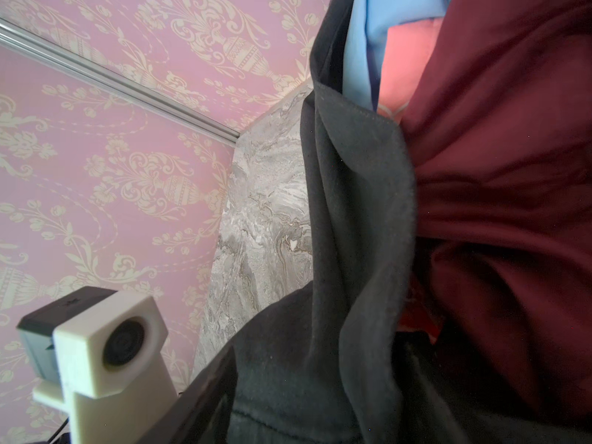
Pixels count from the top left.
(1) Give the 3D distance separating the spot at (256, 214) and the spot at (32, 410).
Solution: The distance is about 59.6 centimetres.
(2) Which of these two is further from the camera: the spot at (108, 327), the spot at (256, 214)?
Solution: The spot at (256, 214) is deeper.
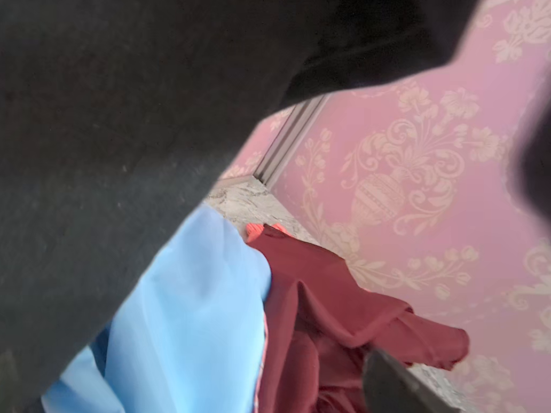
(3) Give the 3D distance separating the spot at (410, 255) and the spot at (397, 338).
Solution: The distance is about 38.2 centimetres.
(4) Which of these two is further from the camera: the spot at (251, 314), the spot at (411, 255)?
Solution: The spot at (411, 255) is deeper.
